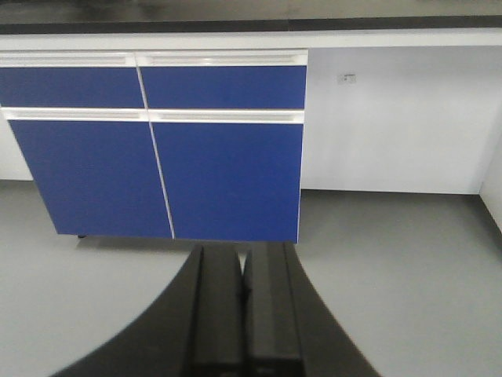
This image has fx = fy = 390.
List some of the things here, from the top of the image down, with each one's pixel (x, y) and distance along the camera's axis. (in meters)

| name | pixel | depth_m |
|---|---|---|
| white wall outlet | [342, 78] | 1.219 |
| blue cabinet | [75, 87] | 0.948 |
| blue cabinet | [272, 87] | 0.893 |
| blue cabinet | [102, 178] | 1.107 |
| blue cabinet | [236, 181] | 1.062 |

